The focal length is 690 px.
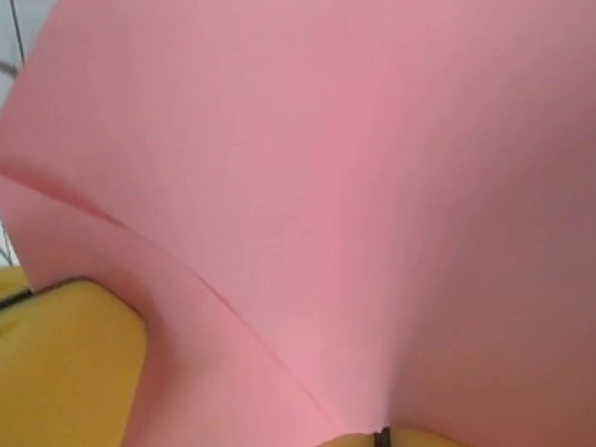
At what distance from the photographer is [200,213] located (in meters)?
0.110

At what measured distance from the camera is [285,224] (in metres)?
0.100

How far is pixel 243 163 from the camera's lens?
0.101 meters

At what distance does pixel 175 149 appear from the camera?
107mm

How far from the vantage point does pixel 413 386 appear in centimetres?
8.7

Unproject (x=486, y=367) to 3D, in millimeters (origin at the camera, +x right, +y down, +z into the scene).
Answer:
(21, 16, 77)

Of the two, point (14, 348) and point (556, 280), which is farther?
point (14, 348)

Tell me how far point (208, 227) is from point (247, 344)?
0.067 ft

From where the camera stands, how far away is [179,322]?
119mm

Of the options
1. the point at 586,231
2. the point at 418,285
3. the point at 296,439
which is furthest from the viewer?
the point at 296,439

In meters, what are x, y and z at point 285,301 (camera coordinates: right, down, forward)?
(-0.002, 0.012, 0.105)

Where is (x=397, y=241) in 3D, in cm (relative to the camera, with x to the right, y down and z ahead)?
(1.2, 0.2, 8.3)

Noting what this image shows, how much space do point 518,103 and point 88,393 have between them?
0.249ft

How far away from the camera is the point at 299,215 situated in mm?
97

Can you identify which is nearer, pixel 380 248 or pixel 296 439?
pixel 380 248

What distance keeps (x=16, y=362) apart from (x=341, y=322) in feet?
0.148

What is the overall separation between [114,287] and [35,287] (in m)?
0.012

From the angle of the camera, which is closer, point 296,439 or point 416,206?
point 416,206

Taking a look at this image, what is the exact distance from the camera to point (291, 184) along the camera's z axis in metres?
0.097

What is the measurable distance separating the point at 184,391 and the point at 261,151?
50 mm

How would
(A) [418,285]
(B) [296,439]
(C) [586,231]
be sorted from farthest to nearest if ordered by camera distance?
(B) [296,439] → (A) [418,285] → (C) [586,231]

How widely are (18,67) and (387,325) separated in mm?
187

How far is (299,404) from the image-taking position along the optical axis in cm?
10.9
